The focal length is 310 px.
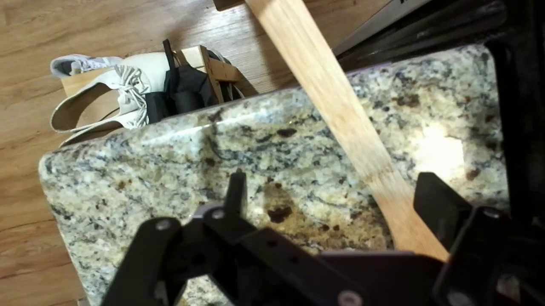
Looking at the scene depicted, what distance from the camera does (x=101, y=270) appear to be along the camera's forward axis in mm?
205

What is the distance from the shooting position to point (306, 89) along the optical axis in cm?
16.8

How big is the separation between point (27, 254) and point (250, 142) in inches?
56.33

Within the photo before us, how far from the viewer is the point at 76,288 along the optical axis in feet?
3.95

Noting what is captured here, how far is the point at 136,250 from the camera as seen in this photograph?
0.09 metres

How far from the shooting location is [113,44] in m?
1.05

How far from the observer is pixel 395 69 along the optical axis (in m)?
0.17

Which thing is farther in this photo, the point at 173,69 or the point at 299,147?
the point at 173,69

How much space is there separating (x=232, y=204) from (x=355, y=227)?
95 mm

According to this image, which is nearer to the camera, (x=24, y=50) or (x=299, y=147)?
(x=299, y=147)

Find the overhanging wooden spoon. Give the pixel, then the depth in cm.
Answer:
(343,114), 16.8 cm

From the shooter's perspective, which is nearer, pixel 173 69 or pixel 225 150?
pixel 225 150

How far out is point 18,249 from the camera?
3.916 feet

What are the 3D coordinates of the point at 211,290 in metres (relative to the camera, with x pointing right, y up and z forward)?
(-0.041, -0.089, 0.204)

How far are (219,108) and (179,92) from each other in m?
0.39

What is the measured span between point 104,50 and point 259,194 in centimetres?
109.7

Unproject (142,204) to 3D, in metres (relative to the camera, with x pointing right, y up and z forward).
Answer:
(-0.082, -0.032, 0.195)

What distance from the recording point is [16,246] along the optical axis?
119.2 centimetres

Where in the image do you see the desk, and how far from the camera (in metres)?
[170,178], 0.191 metres
